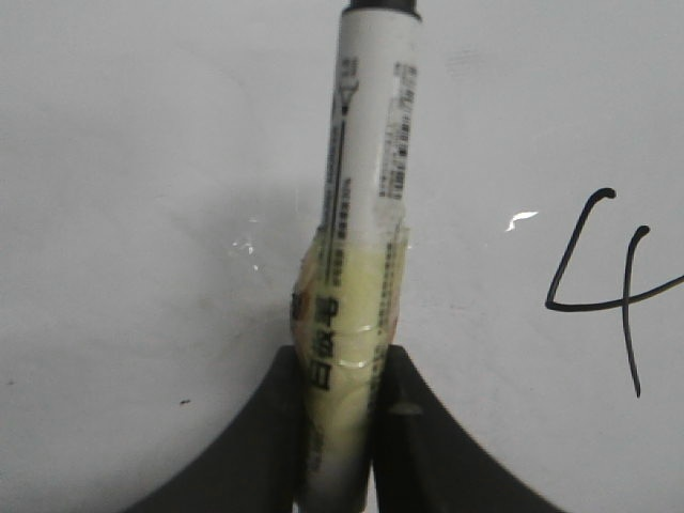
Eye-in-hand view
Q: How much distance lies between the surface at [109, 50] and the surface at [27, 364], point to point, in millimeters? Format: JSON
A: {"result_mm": 94}
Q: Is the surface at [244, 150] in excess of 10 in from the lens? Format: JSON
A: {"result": false}
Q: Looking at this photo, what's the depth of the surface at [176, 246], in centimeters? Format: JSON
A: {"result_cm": 16.1}
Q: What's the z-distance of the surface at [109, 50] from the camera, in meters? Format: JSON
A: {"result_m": 0.154}
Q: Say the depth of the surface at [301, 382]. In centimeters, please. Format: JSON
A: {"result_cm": 9.5}
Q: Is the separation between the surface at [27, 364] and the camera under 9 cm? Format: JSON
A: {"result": false}
